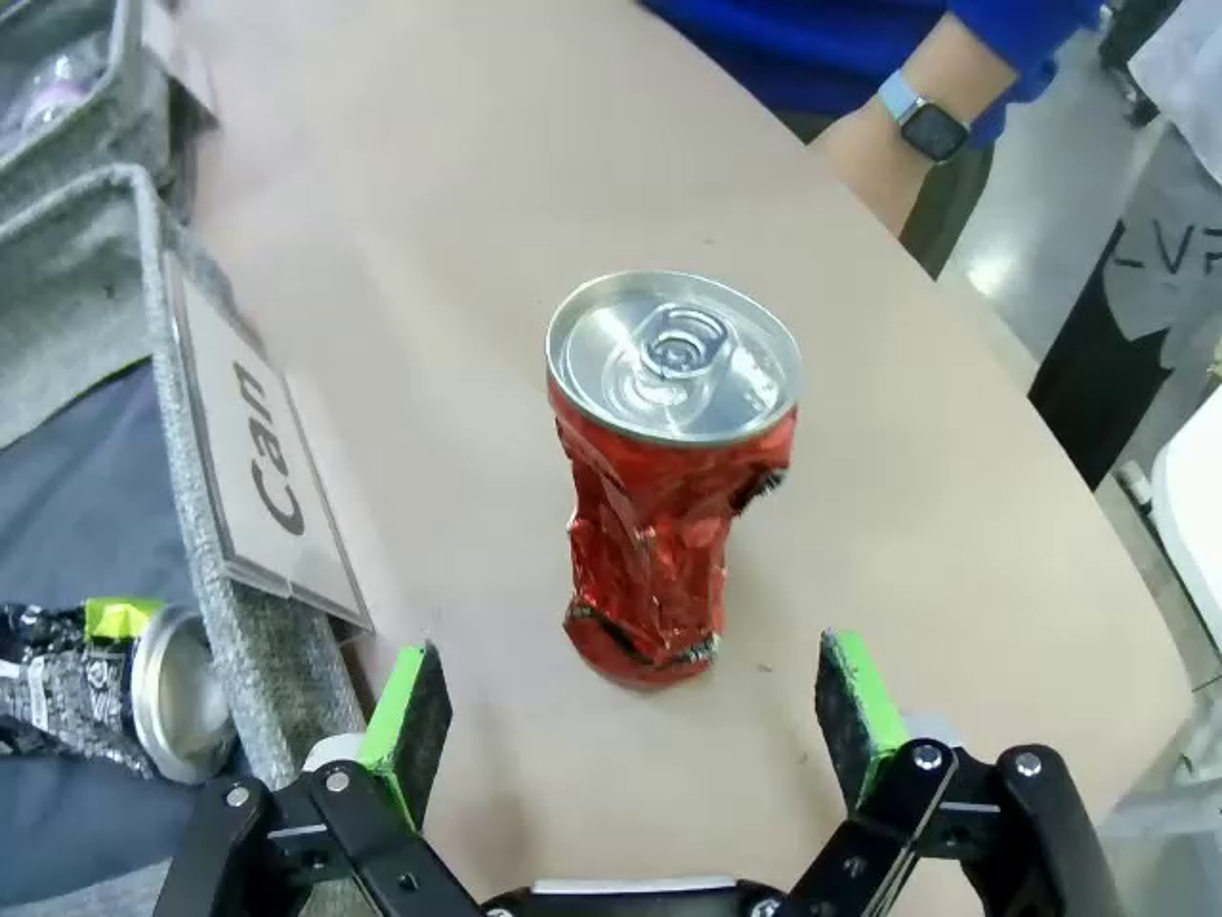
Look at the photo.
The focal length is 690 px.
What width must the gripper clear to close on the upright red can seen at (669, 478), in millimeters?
47 mm
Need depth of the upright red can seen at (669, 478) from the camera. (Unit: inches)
4.9 in
